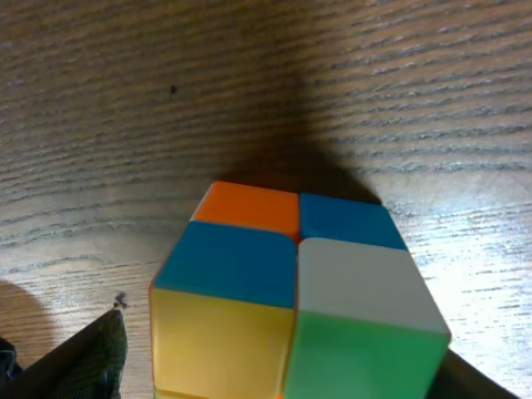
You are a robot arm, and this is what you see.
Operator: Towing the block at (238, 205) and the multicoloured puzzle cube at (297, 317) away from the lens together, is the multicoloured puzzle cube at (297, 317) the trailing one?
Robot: yes
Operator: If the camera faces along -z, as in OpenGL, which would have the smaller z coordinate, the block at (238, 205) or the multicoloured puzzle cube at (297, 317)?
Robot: the block
